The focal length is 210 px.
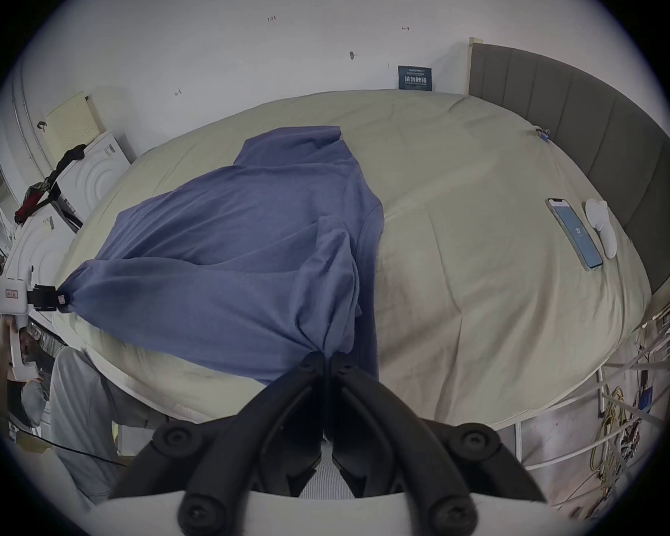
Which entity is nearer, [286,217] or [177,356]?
[177,356]

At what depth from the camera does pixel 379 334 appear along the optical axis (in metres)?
0.169

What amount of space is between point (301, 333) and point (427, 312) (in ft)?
0.359

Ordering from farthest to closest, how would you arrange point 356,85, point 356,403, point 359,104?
point 356,85
point 359,104
point 356,403

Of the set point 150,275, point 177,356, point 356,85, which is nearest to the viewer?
point 177,356

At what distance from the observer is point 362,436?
0.062 meters

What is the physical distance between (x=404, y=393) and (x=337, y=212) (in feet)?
0.637

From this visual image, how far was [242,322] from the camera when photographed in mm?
176

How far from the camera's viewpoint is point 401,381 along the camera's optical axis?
146 millimetres

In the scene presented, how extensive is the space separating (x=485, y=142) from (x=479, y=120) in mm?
158

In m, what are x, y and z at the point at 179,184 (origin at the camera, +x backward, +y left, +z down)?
(-0.379, 0.365, -0.195)

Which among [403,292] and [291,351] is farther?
[403,292]

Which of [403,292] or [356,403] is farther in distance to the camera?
[403,292]

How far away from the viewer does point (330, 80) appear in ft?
2.483

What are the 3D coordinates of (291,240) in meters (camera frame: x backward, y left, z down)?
(-0.219, 0.046, -0.029)

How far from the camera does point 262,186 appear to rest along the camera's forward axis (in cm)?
28.8

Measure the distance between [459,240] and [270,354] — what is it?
22.5 cm

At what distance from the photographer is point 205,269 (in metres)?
0.213

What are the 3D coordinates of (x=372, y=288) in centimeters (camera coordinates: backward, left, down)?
(-18.8, -3.4, 1.9)

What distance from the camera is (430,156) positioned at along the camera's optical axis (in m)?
0.300

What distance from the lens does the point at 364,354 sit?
0.155 m

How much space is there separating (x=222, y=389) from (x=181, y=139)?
1191mm

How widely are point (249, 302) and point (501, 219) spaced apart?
31.7cm
